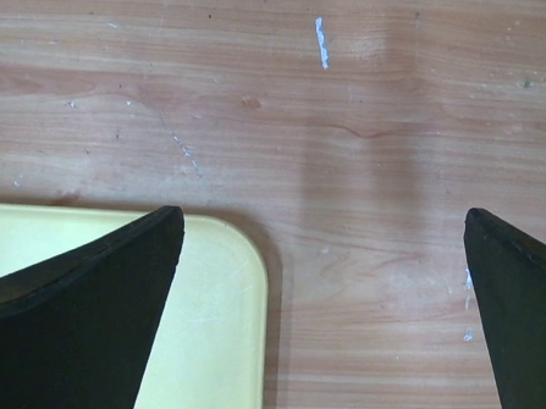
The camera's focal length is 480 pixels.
how far is the yellow tray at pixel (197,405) away from the gripper tips
=> 16.2 cm
